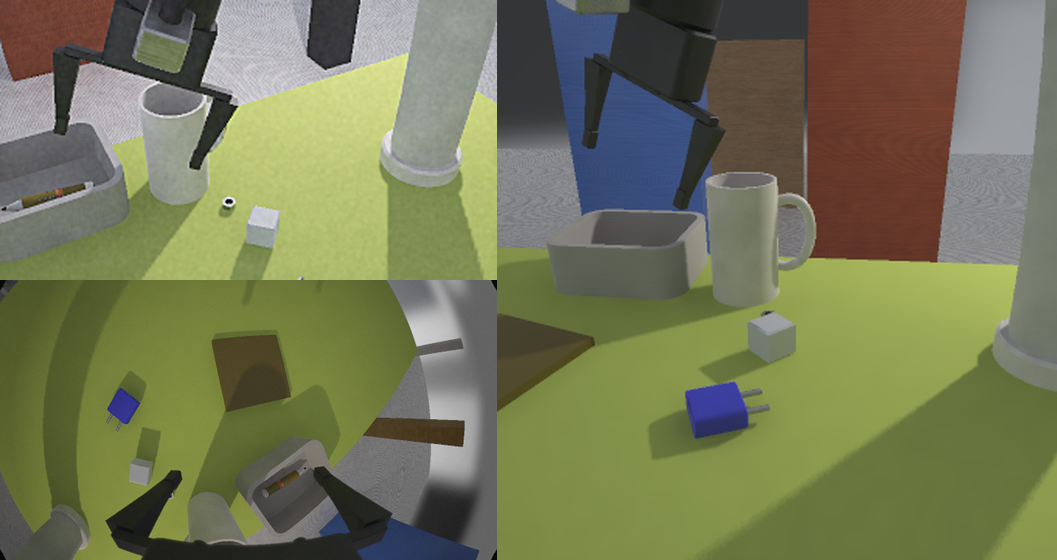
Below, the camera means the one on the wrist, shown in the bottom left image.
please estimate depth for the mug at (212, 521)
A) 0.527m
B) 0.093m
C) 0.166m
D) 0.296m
C)
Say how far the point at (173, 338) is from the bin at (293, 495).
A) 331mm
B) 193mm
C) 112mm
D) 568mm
A)
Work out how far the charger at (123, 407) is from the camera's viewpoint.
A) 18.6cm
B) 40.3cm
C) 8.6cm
A)
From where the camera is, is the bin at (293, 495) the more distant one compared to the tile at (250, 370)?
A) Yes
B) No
A)
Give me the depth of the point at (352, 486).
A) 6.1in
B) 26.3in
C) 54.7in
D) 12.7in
C)
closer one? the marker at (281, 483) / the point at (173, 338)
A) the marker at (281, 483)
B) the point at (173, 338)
B)
